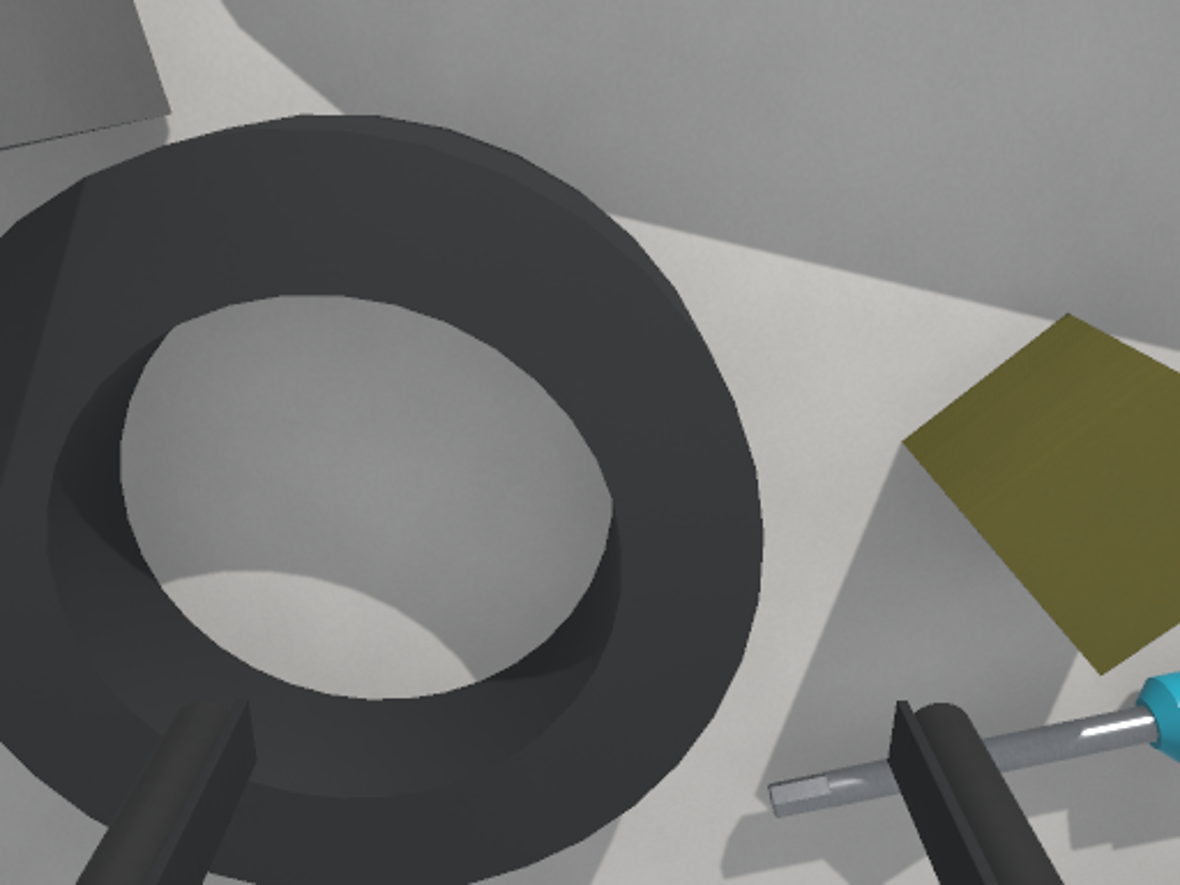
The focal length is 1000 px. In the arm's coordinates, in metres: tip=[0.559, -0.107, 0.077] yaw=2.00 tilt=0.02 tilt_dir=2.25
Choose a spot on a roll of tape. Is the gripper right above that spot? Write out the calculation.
Roll of tape: pixel (473, 270)
Where the gripper would land: (569, 553)
Offset right in the image: about -0.012 m
Offset up in the image: about 0.052 m
Image right, in the arm's axes = (cos(yaw), sin(yaw)) = (cos(2.00), sin(2.00)) = (-0.416, 0.909)
Image up, in the arm's axes = (-sin(yaw), cos(yaw)) = (-0.909, -0.416)
Move = offset right * image right + offset up * image up = -0.012 * (-0.416, 0.909) + 0.052 * (-0.909, -0.416) = (-0.042, -0.033) m
Goal = tip + move = (0.559, -0.107) + (-0.042, -0.033) = (0.517, -0.140) m
Distance to move = sqrt((-0.042)^2 + (-0.033)^2) = 0.053 m
Lined up (within 0.02 m)? 0.053 >= 0.02, so no
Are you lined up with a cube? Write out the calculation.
Cube: pixel (1072, 482)
Where the gripper would land: (569, 553)
Offset right in the image: about 0.063 m
Offset up in the image: about 0.026 m
Image right, in the arm's axes = (cos(yaw), sin(yaw)) = (cos(2.00), sin(2.00)) = (-0.416, 0.909)
Image up, in the arm's axes = (-sin(yaw), cos(yaw)) = (-0.909, -0.416)
Move = offset right * image right + offset up * image up = 0.063 * (-0.416, 0.909) + 0.026 * (-0.909, -0.416) = (-0.050, 0.046) m
Goal = tip + move = (0.559, -0.107) + (-0.050, 0.046) = (0.509, -0.061) m
Distance to move = sqrt((-0.050)^2 + 0.046^2) = 0.068 m
Lined up (within 0.02 m)? 0.068 >= 0.02, so no
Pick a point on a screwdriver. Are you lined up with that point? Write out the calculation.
Screwdriver: pixel (1008, 752)
Where the gripper would land: (569, 553)
Offset right in the image: about 0.073 m
Offset up in the image: about -0.032 m
Image right, in the arm's axes = (cos(yaw), sin(yaw)) = (cos(2.00), sin(2.00)) = (-0.416, 0.909)
Image up, in the arm's axes = (-sin(yaw), cos(yaw)) = (-0.909, -0.416)
Move = offset right * image right + offset up * image up = 0.073 * (-0.416, 0.909) + (-0.032) * (-0.909, -0.416) = (-0.001, 0.080) m
Goal = tip + move = (0.559, -0.107) + (-0.001, 0.080) = (0.558, -0.027) m
Distance to move = sqrt((-0.001)^2 + 0.080^2) = 0.080 m
Lined up (within 0.02 m)? 0.080 >= 0.02, so no
